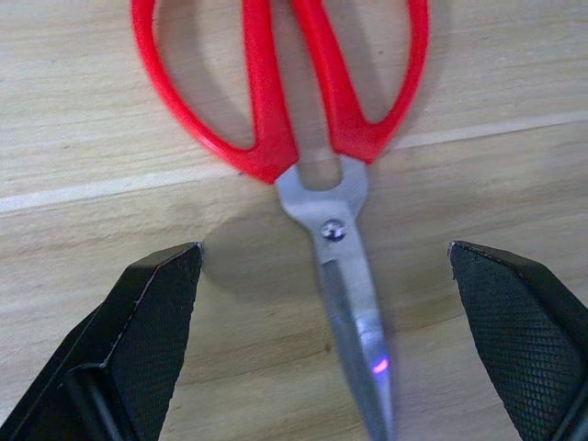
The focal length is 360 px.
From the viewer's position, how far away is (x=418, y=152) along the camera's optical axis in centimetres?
11.5

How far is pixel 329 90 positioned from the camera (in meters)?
0.11

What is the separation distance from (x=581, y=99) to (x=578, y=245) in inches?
2.00

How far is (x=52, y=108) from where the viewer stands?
0.341ft

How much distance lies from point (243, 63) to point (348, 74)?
0.106 ft

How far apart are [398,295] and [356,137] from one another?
0.05m

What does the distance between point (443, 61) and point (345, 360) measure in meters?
0.10

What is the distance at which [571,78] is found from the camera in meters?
0.12

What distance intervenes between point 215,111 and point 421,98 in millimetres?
66

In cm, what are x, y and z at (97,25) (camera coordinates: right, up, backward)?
(-5.9, 6.0, -10.8)

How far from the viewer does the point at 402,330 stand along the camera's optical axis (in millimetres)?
104

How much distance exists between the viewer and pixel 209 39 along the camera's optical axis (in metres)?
0.11

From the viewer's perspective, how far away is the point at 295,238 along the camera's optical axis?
107mm

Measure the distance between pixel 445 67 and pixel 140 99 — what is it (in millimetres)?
99

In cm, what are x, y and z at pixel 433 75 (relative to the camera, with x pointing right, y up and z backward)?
(4.7, 4.9, -11.9)

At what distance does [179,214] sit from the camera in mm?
106

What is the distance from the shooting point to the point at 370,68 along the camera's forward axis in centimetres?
11.5

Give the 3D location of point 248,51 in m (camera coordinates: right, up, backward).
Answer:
(-0.013, 0.050, -0.105)

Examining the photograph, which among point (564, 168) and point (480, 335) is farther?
point (564, 168)

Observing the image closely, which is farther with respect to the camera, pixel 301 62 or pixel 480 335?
pixel 301 62
